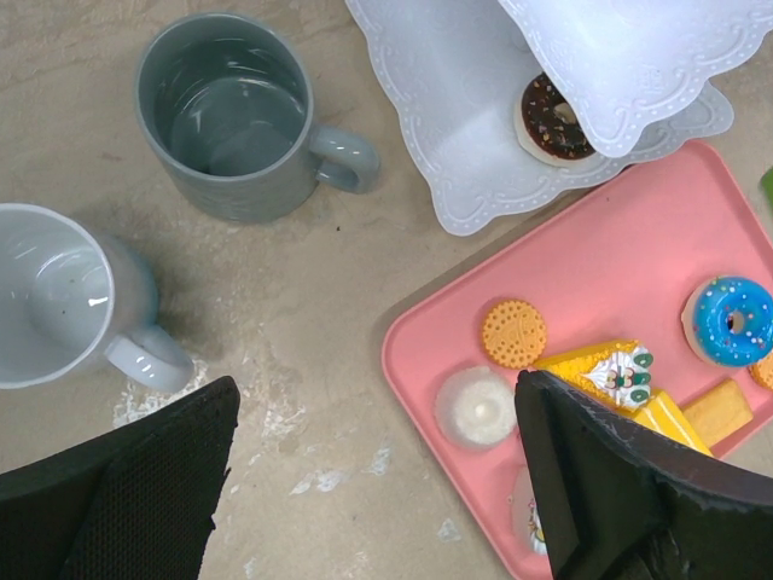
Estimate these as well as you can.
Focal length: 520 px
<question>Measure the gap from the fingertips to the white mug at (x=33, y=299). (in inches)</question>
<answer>Approx. 10.9 in.</answer>
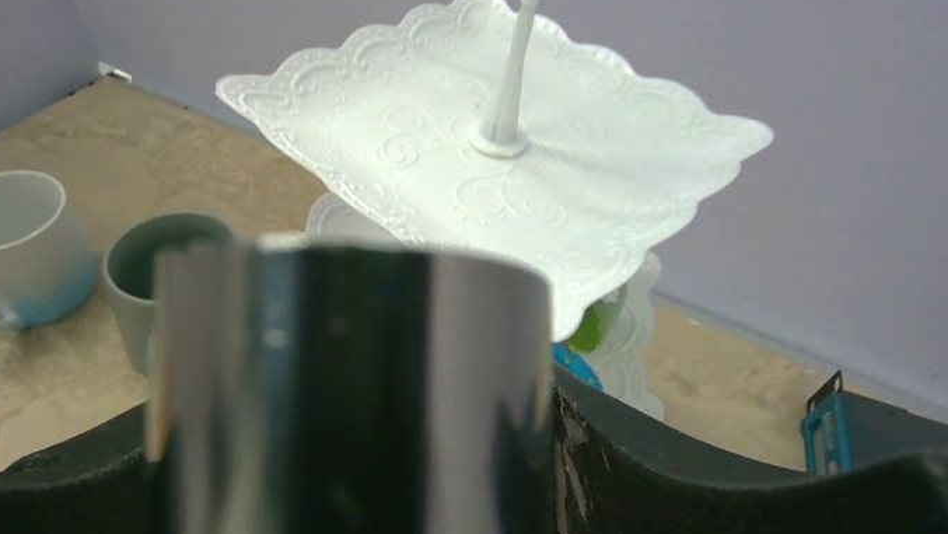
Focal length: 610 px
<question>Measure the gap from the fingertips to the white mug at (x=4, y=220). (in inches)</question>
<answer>Approx. 17.4 in.</answer>
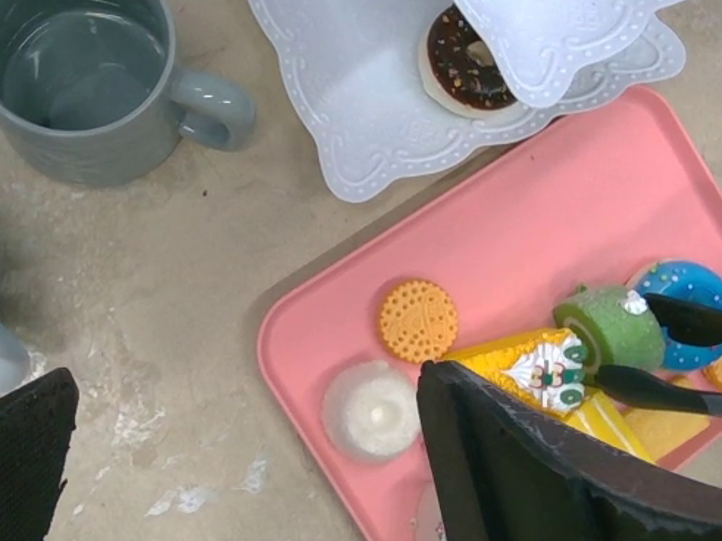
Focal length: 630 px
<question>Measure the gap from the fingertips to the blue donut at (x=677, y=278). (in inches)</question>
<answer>Approx. 12.8 in.</answer>
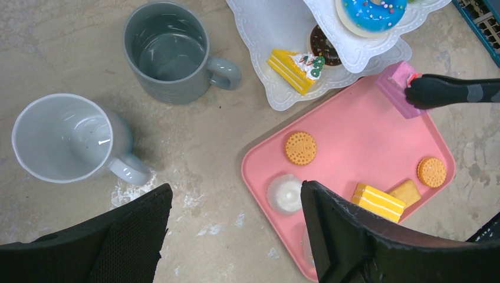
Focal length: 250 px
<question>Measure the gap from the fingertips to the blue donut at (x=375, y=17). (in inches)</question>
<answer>Approx. 7.9 in.</answer>
